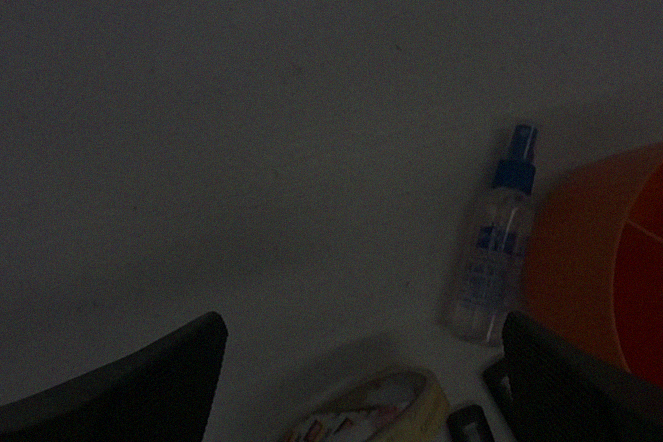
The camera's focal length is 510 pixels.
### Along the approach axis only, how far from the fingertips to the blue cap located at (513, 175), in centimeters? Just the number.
15.0

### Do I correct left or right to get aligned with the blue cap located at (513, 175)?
right

